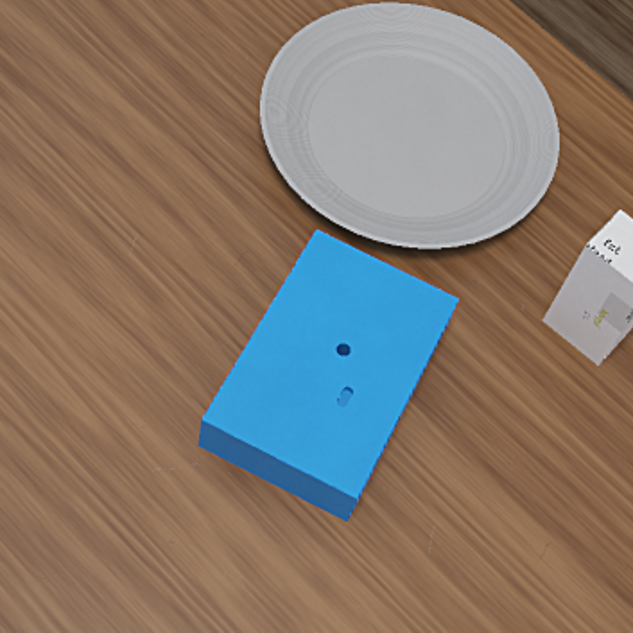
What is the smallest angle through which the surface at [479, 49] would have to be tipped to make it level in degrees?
roughly 30°
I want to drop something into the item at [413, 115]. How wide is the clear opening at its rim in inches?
roughly 7in
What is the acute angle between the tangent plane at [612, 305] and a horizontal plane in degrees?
roughly 90°
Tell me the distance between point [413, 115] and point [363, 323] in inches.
roughly 7in
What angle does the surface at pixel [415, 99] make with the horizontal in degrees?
roughly 0°
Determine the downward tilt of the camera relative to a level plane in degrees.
roughly 60°
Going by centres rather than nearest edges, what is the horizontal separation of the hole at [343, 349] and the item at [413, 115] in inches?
roughly 7in
